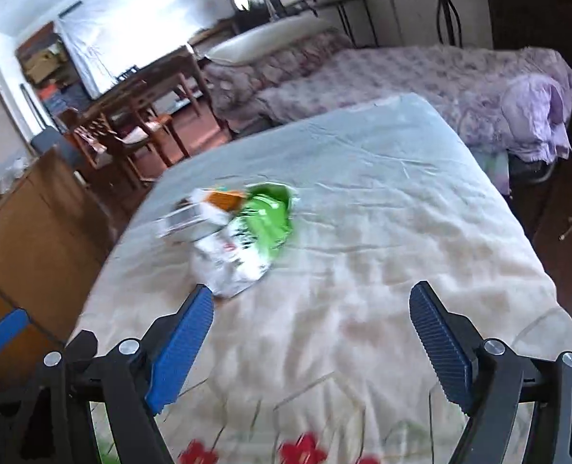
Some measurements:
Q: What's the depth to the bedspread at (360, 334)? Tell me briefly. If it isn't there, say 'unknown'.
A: 0.176 meters or so.
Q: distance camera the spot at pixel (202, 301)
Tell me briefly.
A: Around 0.109 meters.
